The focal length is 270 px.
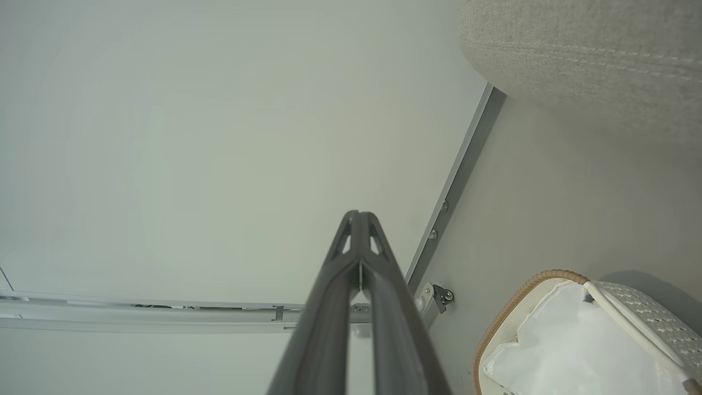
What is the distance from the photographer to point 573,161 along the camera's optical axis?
1.570 feet

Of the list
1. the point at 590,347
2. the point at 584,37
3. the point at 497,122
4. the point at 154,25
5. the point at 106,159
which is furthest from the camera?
the point at 497,122

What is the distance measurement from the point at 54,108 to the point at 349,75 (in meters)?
0.597

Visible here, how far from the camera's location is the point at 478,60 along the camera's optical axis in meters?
0.298

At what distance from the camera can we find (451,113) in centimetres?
63.8

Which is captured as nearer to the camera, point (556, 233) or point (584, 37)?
point (584, 37)

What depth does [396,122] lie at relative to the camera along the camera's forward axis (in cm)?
63.1

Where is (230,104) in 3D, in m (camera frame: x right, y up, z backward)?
(-0.252, 0.194, -0.559)

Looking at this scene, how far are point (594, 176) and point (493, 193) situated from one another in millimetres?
234

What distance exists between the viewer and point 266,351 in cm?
71.2

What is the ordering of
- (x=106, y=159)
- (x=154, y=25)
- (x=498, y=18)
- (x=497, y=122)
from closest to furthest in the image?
1. (x=498, y=18)
2. (x=154, y=25)
3. (x=106, y=159)
4. (x=497, y=122)

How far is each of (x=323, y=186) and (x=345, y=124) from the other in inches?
6.57

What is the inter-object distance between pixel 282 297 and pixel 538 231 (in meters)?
0.731

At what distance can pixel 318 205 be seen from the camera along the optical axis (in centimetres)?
71.4

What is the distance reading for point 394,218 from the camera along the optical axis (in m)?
0.772

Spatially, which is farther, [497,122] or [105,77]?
[497,122]

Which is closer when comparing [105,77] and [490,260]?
[105,77]

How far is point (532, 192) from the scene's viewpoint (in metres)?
0.557

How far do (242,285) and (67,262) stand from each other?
45.8cm

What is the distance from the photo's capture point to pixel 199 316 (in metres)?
0.780

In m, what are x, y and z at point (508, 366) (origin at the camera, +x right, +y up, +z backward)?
(0.263, -0.284, -0.438)

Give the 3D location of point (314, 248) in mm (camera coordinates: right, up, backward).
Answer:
(-104, -150, -783)

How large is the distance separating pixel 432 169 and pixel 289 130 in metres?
0.376
